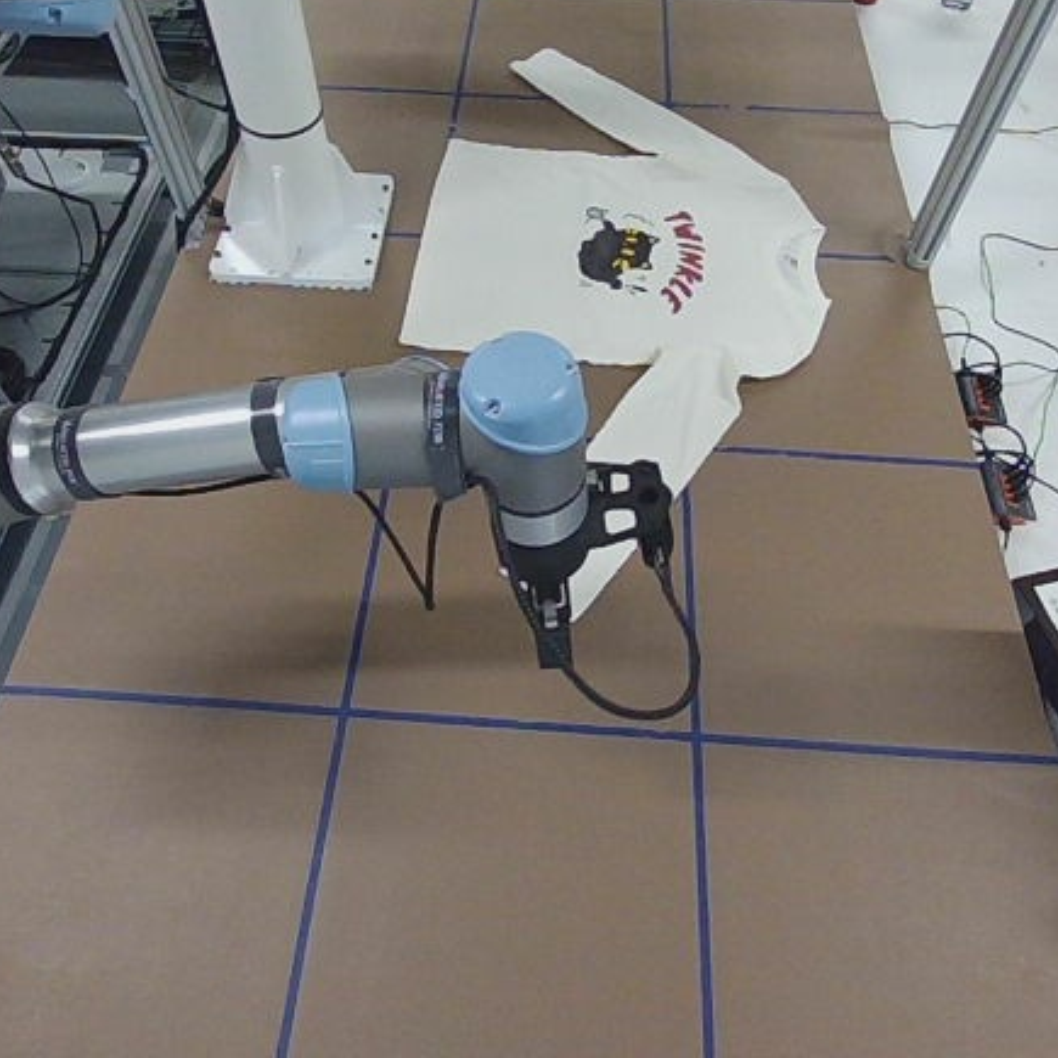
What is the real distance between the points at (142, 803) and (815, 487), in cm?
89.9
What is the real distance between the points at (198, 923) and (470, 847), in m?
0.280
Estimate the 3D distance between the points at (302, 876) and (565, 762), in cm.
29.8
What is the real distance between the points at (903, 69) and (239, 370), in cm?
157.5
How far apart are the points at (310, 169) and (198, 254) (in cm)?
26.0
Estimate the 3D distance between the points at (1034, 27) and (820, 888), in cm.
103.9
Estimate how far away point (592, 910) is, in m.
0.908
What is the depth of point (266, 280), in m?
1.410
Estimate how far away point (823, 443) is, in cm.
124.5
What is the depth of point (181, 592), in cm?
111.0
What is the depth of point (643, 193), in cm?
154.4
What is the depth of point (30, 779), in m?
0.980
